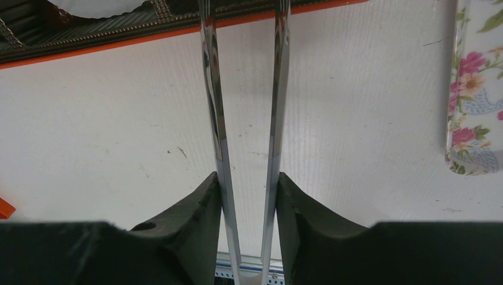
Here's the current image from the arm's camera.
What's the distance to the floral tray located at <474, 154> from the camera position?
8.3 inches, roughly.

How far to the left or right of where the gripper is pointing is the floral tray located at <474, 154>?
My estimate is 7.4 inches to the right.

